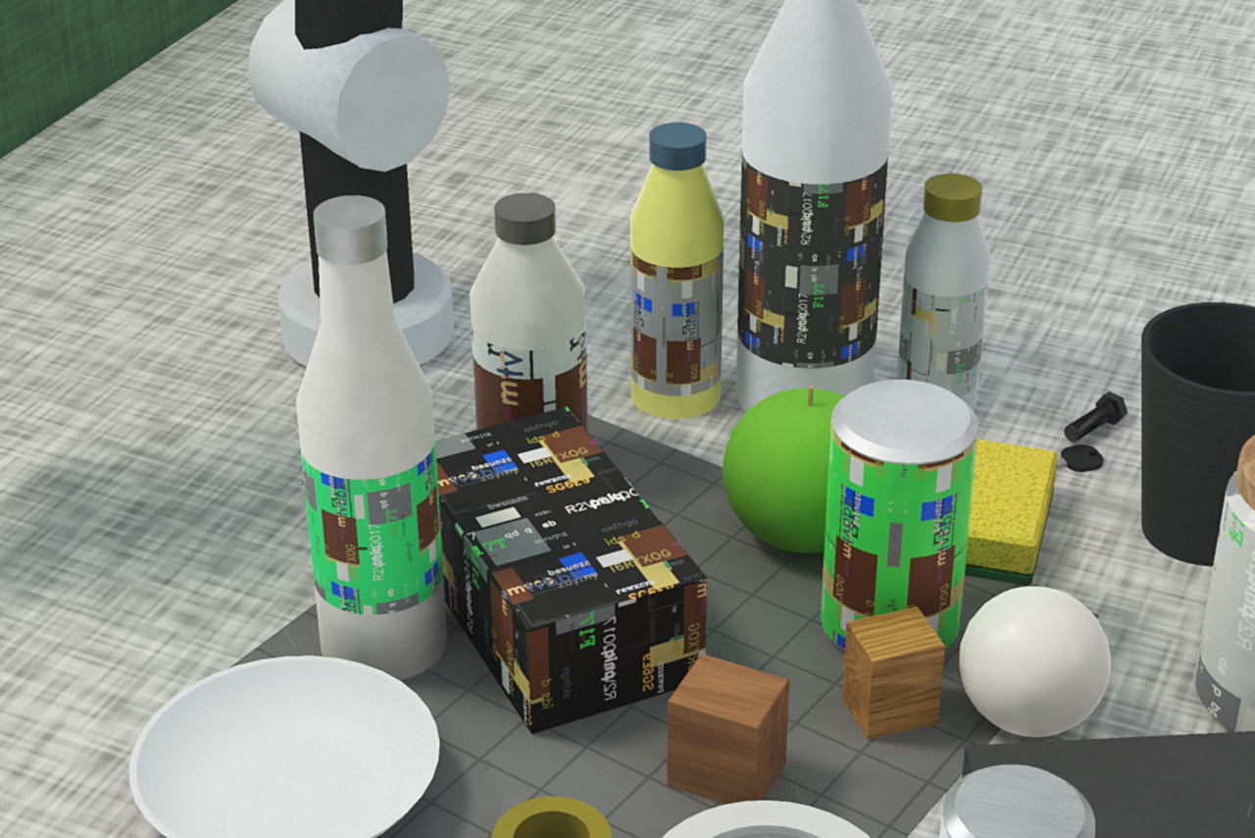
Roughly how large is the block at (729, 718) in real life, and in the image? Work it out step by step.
Physical size ~ 5.9 cm
Endpoints: (707, 797), (745, 667)
Size in the image = sqrt((745 - 707)**2 + (797 - 667)**2) = 135 px
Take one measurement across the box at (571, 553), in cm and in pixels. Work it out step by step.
Physical size ~ 10.6 cm
Endpoints: (461, 626), (646, 505)
Size in the image = sqrt((646 - 461)**2 + (626 - 505)**2) = 221 px
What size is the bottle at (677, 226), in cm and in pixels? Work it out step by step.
Physical size ~ 16.5 cm
Endpoints: (677, 123), (677, 418)
Size in the image = 418 - 123 = 295 px
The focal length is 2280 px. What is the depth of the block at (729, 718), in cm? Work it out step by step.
Distance from the camera = focal length * physical size / size in the image = 2280 * 5.9 / 135 = 99.6 cm
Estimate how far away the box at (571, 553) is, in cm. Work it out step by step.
Distance from the camera = focal length * physical size / size in the image = 2280 * 10.6 / 221 = 109.4 cm
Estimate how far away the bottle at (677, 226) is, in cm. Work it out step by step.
Distance from the camera = focal length * physical size / size in the image = 2280 * 16.5 / 295 = 127.5 cm
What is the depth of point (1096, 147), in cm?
152.0
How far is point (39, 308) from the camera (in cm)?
135.0
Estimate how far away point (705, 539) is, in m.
1.153
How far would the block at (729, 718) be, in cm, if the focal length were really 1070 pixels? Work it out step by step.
Distance from the camera = focal length * physical size / size in the image = 1070 * 5.9 / 135 = 46.8 cm
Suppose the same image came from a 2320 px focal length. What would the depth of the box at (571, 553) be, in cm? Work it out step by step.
Distance from the camera = focal length * physical size / size in the image = 2320 * 10.6 / 221 = 111.3 cm
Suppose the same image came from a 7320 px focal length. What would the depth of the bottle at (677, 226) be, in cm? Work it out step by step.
Distance from the camera = focal length * physical size / size in the image = 7320 * 16.5 / 295 = 409.4 cm
